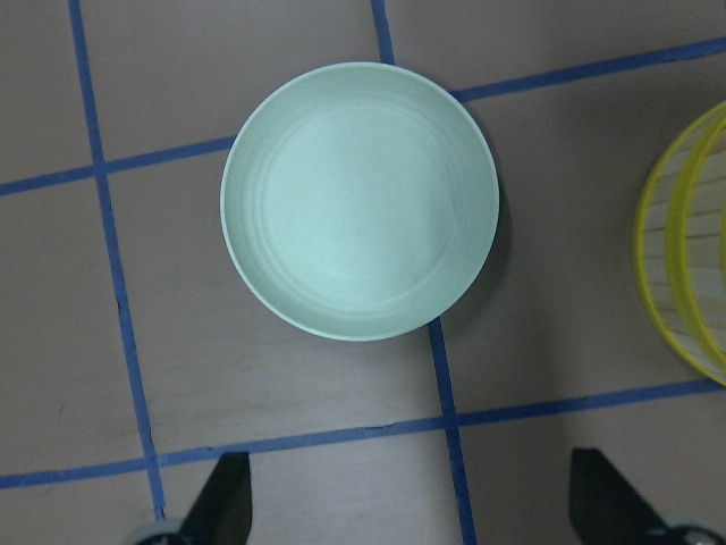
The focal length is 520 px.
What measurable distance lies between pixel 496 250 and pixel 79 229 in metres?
0.331

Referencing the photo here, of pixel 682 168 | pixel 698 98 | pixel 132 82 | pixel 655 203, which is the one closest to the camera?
pixel 682 168

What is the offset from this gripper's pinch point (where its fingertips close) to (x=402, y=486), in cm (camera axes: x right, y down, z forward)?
(1.4, 10.6, 24.0)

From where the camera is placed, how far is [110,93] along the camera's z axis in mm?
419

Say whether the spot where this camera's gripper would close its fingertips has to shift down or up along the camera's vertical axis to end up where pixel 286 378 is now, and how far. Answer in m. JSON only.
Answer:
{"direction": "down", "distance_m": 0.025}

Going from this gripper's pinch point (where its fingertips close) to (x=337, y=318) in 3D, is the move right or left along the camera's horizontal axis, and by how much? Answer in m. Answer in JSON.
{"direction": "left", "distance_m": 0.035}

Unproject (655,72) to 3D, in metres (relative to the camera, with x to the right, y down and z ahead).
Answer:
(0.206, -0.143, 0.375)

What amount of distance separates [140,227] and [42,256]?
0.289ft

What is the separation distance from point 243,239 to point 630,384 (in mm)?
304

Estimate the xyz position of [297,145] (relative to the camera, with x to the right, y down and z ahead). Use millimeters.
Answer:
(-53, -95, 399)

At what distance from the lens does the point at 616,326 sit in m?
0.381

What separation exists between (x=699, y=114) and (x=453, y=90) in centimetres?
17.5

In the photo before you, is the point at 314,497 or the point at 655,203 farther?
the point at 314,497

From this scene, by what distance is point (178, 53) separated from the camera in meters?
0.412

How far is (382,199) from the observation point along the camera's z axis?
395mm

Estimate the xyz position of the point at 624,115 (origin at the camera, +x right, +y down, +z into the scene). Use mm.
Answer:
(185, -113, 378)

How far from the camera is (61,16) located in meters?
0.423

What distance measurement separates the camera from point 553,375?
0.387 metres

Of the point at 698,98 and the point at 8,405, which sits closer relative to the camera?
the point at 698,98

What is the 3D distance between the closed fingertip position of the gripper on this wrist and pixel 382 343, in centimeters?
24.0

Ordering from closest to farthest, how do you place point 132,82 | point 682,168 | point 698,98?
point 682,168, point 698,98, point 132,82

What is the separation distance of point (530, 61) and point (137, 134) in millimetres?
307

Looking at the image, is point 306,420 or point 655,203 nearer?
point 655,203

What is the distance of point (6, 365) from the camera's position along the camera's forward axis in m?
0.434

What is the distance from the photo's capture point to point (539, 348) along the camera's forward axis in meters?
0.387

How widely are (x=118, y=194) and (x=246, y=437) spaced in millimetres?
219

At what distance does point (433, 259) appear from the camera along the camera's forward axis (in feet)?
1.281
